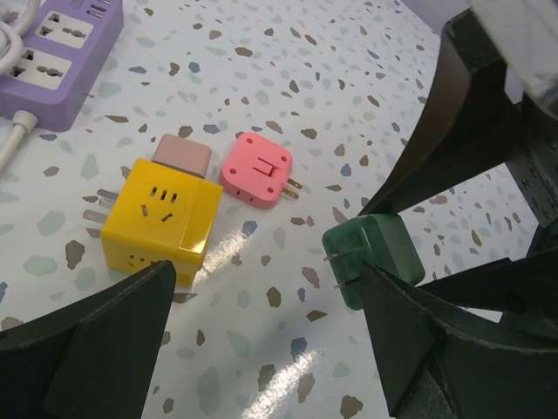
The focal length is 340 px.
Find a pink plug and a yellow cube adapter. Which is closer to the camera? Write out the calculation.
Pink plug: pixel (259, 169), depth ~ 30.1 cm
Yellow cube adapter: pixel (161, 214), depth ~ 20.4 cm
Compare the depths: 20.4 < 30.1
Answer: yellow cube adapter
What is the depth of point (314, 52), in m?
0.444
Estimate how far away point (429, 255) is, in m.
0.350
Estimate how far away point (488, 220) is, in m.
0.413
